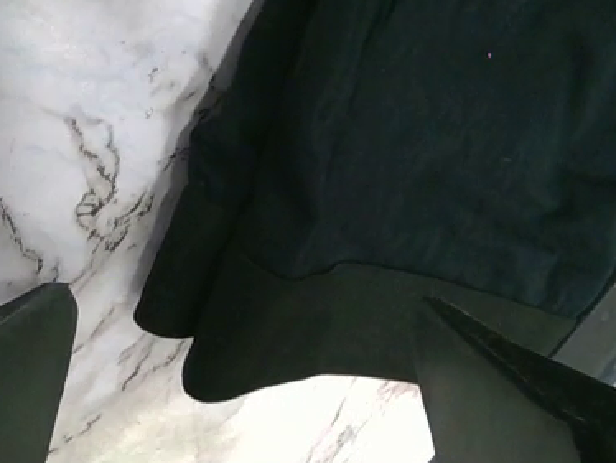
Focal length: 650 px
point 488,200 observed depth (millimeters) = 202
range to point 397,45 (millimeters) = 156
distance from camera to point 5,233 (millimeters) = 139
